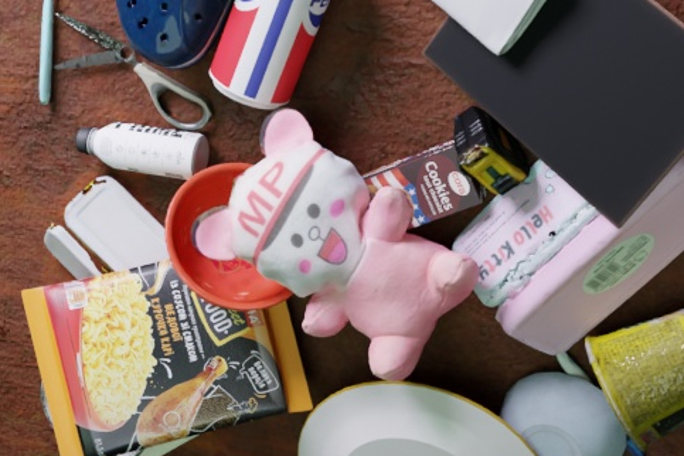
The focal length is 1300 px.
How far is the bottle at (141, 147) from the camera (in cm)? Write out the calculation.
Edges: (74, 141), (208, 159)
True size ≈ 11.9 cm
Size in the image = sqrt((208 - 74)^2 + (159 - 141)^2) = 135 px
Distance = focal length * true size / size in the image = 1300 * 11.9 / 135 = 114.6 cm
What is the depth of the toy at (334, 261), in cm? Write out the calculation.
Edges: (240, 172), (438, 321)
True size ≈ 19.8 cm
Size in the image = sqrt((438 - 240)^2 + (321 - 172)^2) = 248 px
Distance = focal length * true size / size in the image = 1300 * 19.8 / 248 = 103.8 cm
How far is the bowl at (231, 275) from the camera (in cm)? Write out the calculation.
Edges: (208, 166), (252, 310)
True size ≈ 12.7 cm
Size in the image = sqrt((252 - 208)^2 + (310 - 166)^2) = 151 px
Distance = focal length * true size / size in the image = 1300 * 12.7 / 151 = 109.3 cm
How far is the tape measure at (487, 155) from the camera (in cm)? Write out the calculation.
Edges: (454, 119), (523, 181)
True size ≈ 7.3 cm
Size in the image = sqrt((523 - 454)^2 + (181 - 119)^2) = 93 px
Distance = focal length * true size / size in the image = 1300 * 7.3 / 93 = 102.0 cm
